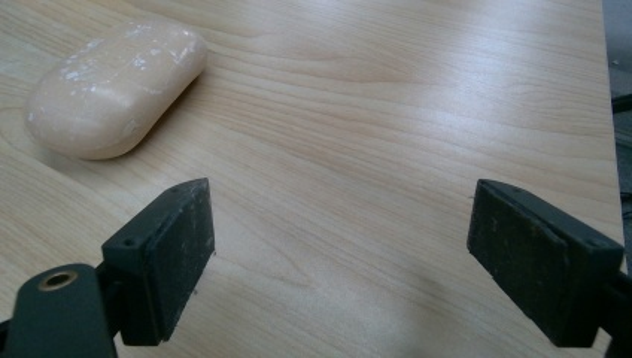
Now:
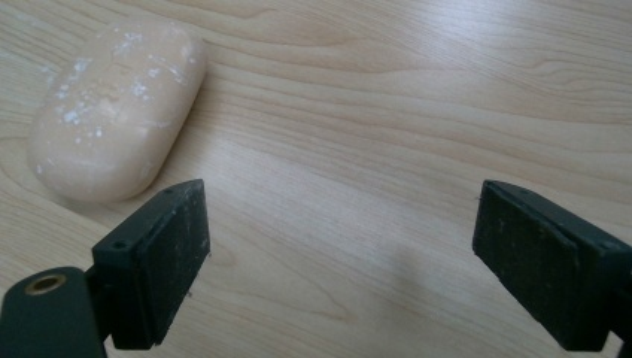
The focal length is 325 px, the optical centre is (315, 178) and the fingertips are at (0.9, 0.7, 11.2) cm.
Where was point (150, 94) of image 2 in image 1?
[148, 67]
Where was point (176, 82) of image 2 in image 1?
[174, 62]
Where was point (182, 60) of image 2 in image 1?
[182, 48]
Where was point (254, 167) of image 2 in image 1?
[236, 146]
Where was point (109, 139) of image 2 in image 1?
[101, 94]
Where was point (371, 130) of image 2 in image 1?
[352, 124]
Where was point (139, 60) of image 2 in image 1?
[144, 42]
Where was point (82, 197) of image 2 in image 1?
[64, 144]
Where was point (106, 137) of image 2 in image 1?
[98, 93]
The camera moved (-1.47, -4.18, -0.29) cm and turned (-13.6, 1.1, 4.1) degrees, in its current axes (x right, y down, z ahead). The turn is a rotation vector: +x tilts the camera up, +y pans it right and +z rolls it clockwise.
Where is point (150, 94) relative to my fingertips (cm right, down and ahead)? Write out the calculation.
Match in image 1: (148, 67)
Lens distortion: small
Corrected for the turn = (148, 67) rotated by (13.6, -1.1, -4.1) degrees = (108, -16)
Disparity in y = -16 − 94 = -110 px
Pixels from centre = -16 − 178 = -194 px
Depth = (focal length × move down − pixels from centre × move ahead) / disparity = (325 × (-4.18) − (-194) × (-0.29)) / (-110) = (-1358.5 − 56.26) / (-110) = -1414.76 / (-110) = 12.9 cm
Right of the camera = (x − centre x) × depth / focal length = (150 − 315) × 12.9 / 325 = -6.5 cm
Down from the camera = (y − centre y) × depth / focal length = (94 − 178) × 12.9 / 325 = -3.3 cm
Offset = (right, down, depth) − fingertips = (-6.5, -3.3, 12.9) − (0.9, 0.7, 11.2) = (-7.4, -4.0, 1.7) cm
Would closing now pinch that exact spot? no
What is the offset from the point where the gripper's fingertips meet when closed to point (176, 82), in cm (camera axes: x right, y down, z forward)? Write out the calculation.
Match in image 1: (174, 62)
Lens distortion: small
Corrected for the turn = (174, 62) rotated by (13.6, -1.1, -4.1) degrees = (137, -24)
Disparity in y = -24 − 82 = -106 px
Pixels from centre = -24 − 178 = -202 px
Depth = (focal length × move down − pixels from centre × move ahead) / disparity = (325 × (-4.18) − (-202) × (-0.29)) / (-106) = (-1358.5 − 58.58) / (-106) = -1417.08 / (-106) = 13.4 cm
Right of the camera = (x − centre x) × depth / focal length = (176 − 315) × 13.4 / 325 = -5.7 cm
Down from the camera = (y − centre y) × depth / focal length = (82 − 178) × 13.4 / 325 = -4.0 cm
Offset = (right, down, depth) − fingertips = (-5.7, -4.0, 13.4) − (0.9, 0.7, 11.2) = (-6.6, -4.7, 2.2) cm
Would closing now pinch that exact spot? no
